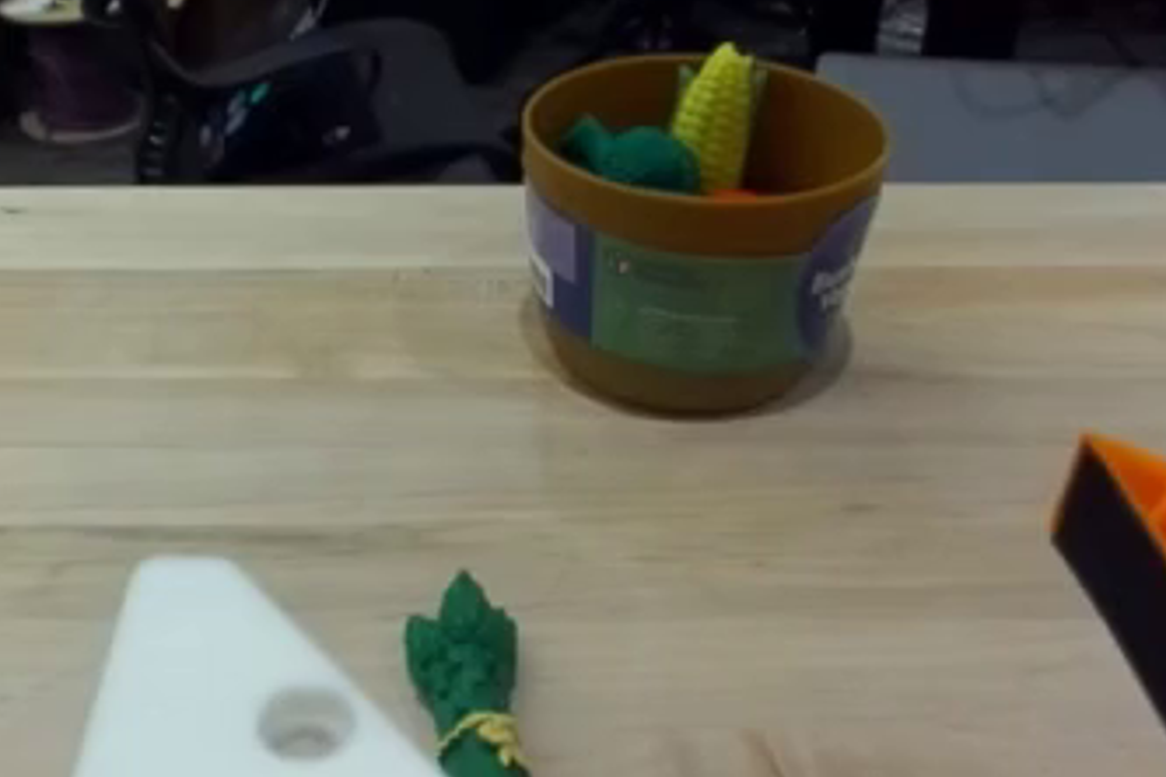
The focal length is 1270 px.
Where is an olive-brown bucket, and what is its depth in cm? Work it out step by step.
Position in the image: (691, 285)
Endpoints: (530, 234), (863, 234)
Size in pixels = 863 - 530 = 333 px
Real size ≈ 12.1 cm
Distance from the camera = focal length * real size / size in pixels = 1270 * 12.1 / 333 = 46.1 cm
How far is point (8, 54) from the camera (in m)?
2.814
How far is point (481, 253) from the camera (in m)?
0.605
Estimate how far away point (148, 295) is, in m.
0.578
